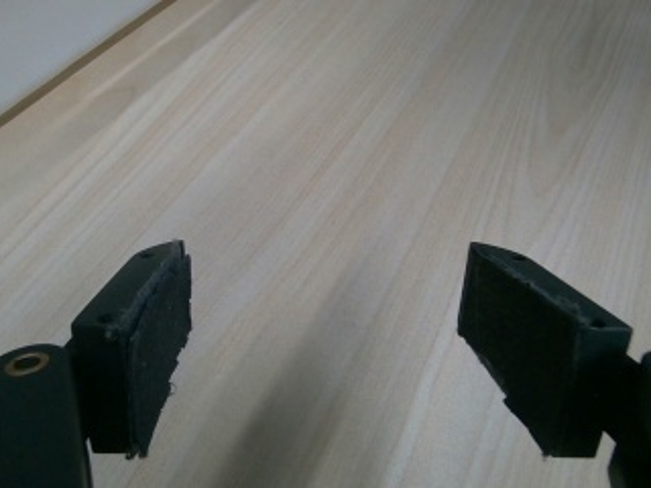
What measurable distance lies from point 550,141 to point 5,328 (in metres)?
0.23

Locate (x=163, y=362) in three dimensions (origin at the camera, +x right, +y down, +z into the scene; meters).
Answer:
(-0.031, 0.023, 0.081)

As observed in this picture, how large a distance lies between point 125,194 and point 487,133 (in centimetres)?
15.9

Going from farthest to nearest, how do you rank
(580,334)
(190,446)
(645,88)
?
1. (645,88)
2. (190,446)
3. (580,334)

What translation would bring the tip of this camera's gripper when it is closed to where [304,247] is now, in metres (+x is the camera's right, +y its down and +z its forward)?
(-0.008, -0.006, 0.048)

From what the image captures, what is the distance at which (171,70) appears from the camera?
0.619 ft

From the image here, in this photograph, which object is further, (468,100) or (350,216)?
(468,100)

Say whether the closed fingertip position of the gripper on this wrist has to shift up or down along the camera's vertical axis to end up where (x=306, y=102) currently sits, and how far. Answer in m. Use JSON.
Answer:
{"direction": "up", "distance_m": 0.070}

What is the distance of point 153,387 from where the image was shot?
0.07m

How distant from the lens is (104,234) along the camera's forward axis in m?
0.15

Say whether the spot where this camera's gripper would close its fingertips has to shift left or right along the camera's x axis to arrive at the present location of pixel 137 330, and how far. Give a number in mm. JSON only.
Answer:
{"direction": "left", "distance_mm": 29}

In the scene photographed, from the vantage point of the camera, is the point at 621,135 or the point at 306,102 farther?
the point at 621,135

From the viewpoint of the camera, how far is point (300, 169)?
17.8 cm

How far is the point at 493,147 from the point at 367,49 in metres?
0.08

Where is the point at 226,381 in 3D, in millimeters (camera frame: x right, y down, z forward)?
(-31, 43, 135)

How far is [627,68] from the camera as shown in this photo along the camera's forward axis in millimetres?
254

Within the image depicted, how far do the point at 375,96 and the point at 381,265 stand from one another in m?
0.09

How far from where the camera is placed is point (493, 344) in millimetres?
92

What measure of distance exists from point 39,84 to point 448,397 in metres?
0.19

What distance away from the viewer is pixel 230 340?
141 mm

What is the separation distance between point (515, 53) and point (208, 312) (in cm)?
20.9

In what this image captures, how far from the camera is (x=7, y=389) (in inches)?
2.24

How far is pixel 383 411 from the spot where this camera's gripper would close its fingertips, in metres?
0.06

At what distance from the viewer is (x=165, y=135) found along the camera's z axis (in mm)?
172

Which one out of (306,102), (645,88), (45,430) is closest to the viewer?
(45,430)

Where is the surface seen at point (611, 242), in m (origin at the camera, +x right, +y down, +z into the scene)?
(0.118, 0.000, 0.193)

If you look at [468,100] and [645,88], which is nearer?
[468,100]
